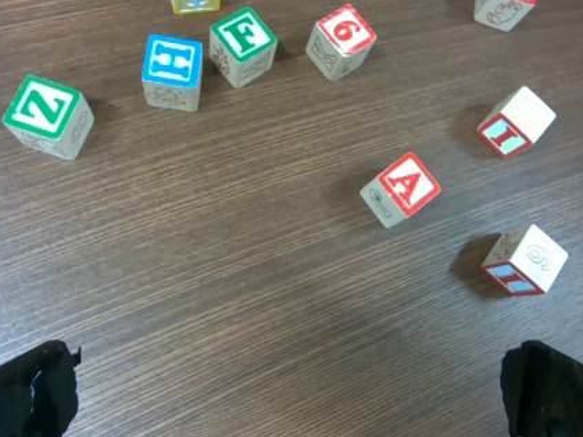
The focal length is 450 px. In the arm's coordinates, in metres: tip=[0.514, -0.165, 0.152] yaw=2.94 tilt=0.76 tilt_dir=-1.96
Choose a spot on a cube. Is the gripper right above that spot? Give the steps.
Cube: at (400, 186)
Going straight down, the gripper lands at: (244, 348)
Error right in the image ≈ 0.082 m
Error up in the image ≈ 0.089 m
Image right, in the arm's axes = (cos(yaw), sin(yaw)) = (cos(2.94), sin(2.94)) = (-0.980, 0.200)
Image up, in the arm's axes = (-sin(yaw), cos(yaw)) = (-0.200, -0.980)
Move = error right * image right + error up * image up = 0.082 * (-0.980, 0.200) + 0.089 * (-0.200, -0.980) = (-0.098, -0.071) m
Goal = tip + move = (0.514, -0.165) + (-0.098, -0.071) = (0.416, -0.236) m
Distance to move = sqrt((-0.098)^2 + (-0.071)^2) = 0.121 m
Lined up (within 0.02 m)? 0.121 >= 0.02, so no
